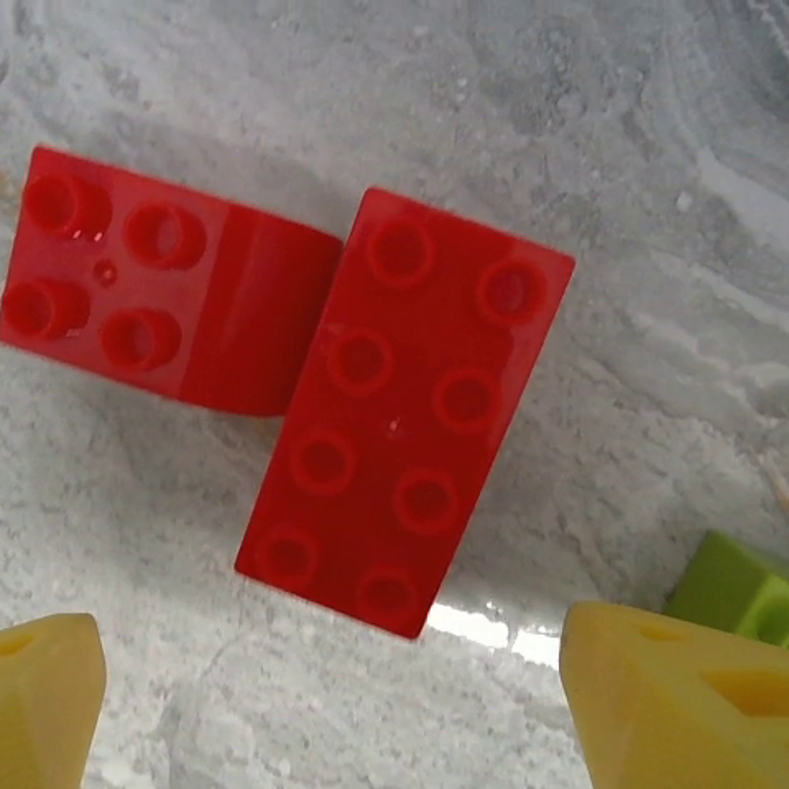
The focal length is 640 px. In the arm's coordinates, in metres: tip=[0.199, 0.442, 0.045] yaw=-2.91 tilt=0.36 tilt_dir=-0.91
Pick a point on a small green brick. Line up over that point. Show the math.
Small green brick: at (740, 590)
Where the gripper would land: (338, 615)
Gap right in the picture ≈ 0.061 m
Gap up in the picture ≈ 0.003 m
Picture right, in the arm's axes = (cos(yaw), sin(yaw)) = (cos(-2.91), sin(-2.91)) = (-0.973, -0.230)
Picture up, in the arm's axes = (-sin(yaw), cos(yaw)) = (0.230, -0.973)
Move = gap right × picture right + gap up × picture up = 0.061 × (-0.973, -0.230) + 0.003 × (0.230, -0.973) = (-0.059, -0.017) m
New position = tip + move = (0.199, 0.442) + (-0.059, -0.017) = (0.140, 0.425) m
Distance to move = √((-0.059)² + (-0.017)²) = 0.061 m
Already lined up (within 0.02 m)? 0.061 ≥ 0.02, so no
